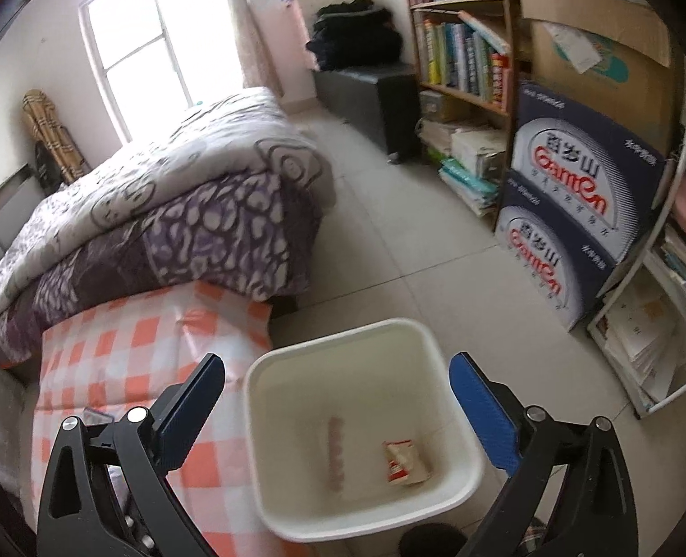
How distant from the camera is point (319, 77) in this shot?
1.62 m

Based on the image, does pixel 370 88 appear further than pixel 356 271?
Yes

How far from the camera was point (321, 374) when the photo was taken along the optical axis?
34.8cm

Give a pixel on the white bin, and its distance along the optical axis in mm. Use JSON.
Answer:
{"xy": [294, 369], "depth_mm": 330}

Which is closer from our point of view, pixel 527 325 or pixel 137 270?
pixel 137 270

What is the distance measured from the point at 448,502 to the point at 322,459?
29.6cm

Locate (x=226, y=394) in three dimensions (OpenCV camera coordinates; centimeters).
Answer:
(-13.7, 13.6, 28.7)

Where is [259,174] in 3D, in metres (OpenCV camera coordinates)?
(-0.150, -0.189, 0.465)

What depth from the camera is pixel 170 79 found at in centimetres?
155.7

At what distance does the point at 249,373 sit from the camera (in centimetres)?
30.1

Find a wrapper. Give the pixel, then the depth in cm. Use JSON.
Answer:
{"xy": [406, 463], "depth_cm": 36.7}

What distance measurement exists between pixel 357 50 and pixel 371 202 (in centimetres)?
100.3

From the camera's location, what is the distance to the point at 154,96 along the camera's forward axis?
1612 millimetres

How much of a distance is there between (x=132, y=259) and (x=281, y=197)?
32.3 cm

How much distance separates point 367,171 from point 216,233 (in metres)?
0.83

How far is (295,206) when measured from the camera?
1.661ft

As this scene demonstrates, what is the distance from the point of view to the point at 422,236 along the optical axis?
0.79 meters

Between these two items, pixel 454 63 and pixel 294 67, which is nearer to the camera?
pixel 454 63

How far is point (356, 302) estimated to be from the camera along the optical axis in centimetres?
67.5
